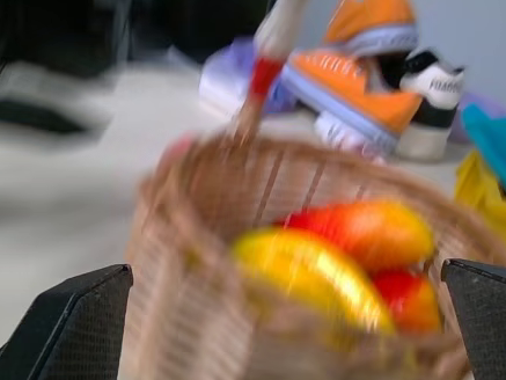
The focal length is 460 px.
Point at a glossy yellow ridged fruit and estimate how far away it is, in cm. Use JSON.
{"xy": [294, 260], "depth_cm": 26.2}
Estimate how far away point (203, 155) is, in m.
0.271
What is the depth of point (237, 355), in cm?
17.3
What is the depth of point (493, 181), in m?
0.405
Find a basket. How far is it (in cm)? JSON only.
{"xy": [482, 196], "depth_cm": 39.2}
